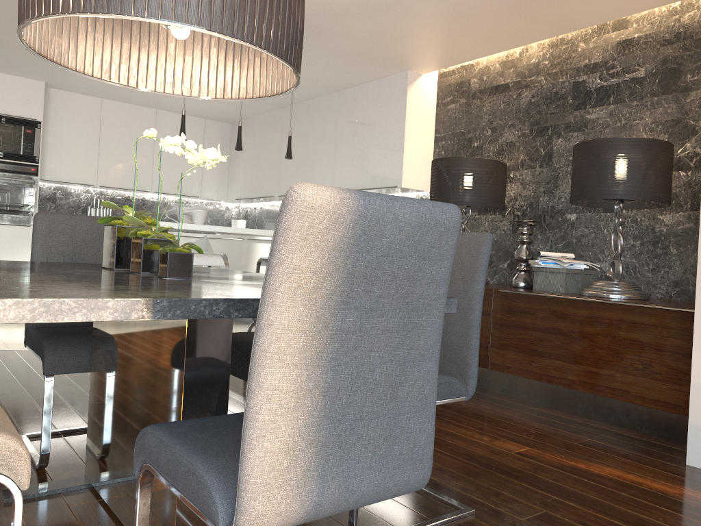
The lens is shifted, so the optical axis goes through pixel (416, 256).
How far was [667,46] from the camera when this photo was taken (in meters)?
3.88

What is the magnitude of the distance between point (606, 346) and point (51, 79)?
6.20 m

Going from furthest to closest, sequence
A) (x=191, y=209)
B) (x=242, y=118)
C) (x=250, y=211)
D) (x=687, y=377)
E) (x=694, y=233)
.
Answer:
(x=250, y=211)
(x=242, y=118)
(x=191, y=209)
(x=694, y=233)
(x=687, y=377)

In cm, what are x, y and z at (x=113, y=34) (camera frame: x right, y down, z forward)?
(-82, -61, 164)

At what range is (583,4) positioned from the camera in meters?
3.77

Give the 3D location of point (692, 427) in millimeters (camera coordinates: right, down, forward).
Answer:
(1237, 763, 2704)

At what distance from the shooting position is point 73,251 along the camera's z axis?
264 cm

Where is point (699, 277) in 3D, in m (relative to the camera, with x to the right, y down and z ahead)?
(1.27, 0.09, 2.71)

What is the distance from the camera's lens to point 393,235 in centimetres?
102

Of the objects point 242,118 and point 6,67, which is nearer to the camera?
point 6,67

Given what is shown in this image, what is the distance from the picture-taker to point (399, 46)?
4719mm

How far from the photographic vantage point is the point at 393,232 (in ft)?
3.33

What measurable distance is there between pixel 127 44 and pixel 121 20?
200 millimetres

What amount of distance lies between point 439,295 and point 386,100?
4645mm

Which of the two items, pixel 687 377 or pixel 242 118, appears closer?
pixel 687 377

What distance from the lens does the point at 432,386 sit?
3.79 ft

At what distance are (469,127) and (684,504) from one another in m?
3.62

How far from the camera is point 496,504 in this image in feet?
7.04

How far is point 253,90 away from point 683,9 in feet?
9.78

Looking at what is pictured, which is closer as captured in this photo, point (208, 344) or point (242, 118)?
point (208, 344)

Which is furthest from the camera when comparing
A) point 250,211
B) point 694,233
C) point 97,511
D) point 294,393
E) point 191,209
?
point 250,211

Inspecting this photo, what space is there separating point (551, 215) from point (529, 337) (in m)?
1.16

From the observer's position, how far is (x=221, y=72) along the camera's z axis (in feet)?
6.36
